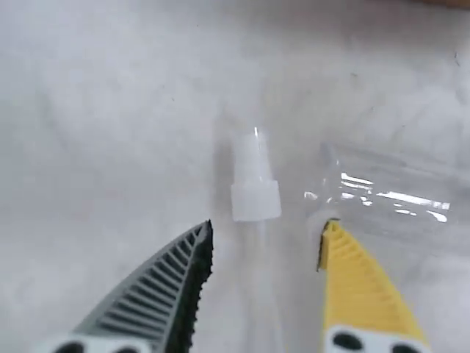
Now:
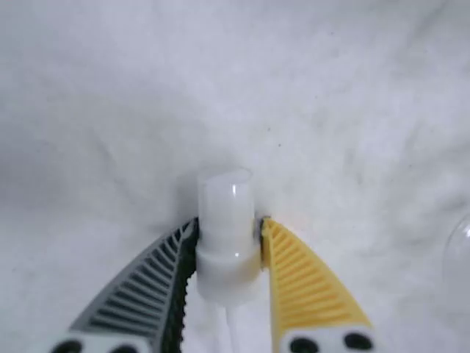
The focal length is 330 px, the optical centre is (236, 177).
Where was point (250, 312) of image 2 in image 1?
hidden
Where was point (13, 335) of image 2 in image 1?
out of view
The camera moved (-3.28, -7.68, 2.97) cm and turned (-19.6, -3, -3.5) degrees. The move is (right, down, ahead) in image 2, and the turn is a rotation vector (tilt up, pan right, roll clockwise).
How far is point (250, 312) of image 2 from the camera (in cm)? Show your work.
Match in image 1: hidden, so can't triangulate
Depth by eye ≈ 14.7 cm
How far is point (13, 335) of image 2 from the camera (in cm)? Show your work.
Match in image 1: out of view, so can't triangulate
Depth by eye ≈ 15.9 cm
